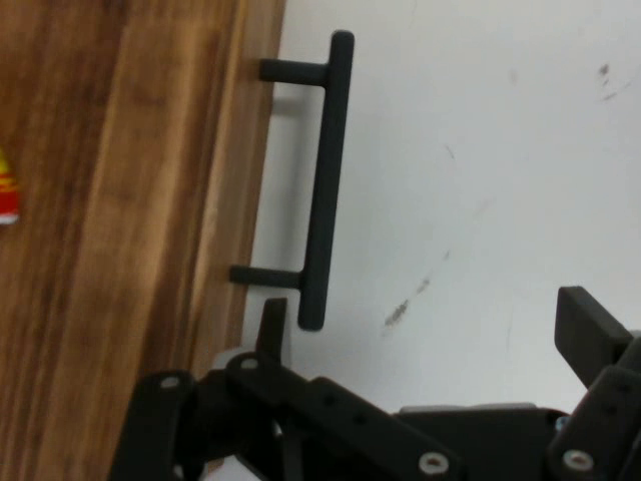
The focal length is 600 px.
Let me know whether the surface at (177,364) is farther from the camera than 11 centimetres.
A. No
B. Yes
B
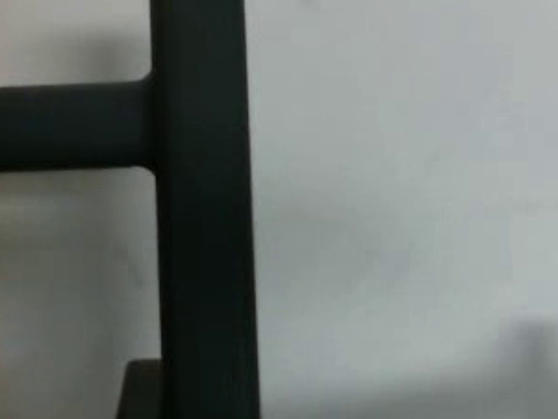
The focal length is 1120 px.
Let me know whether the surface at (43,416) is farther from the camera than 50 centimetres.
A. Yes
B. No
B
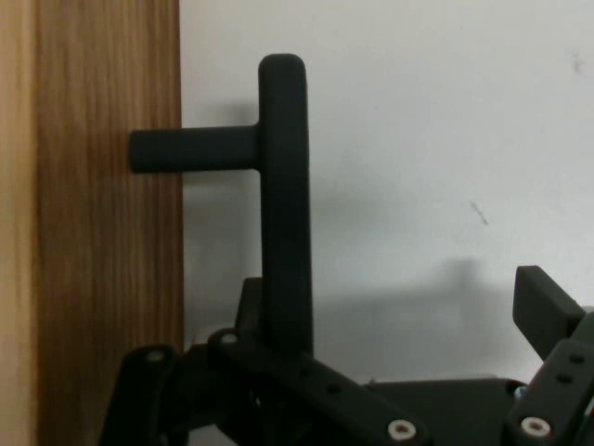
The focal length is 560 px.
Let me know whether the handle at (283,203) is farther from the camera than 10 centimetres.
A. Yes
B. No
A
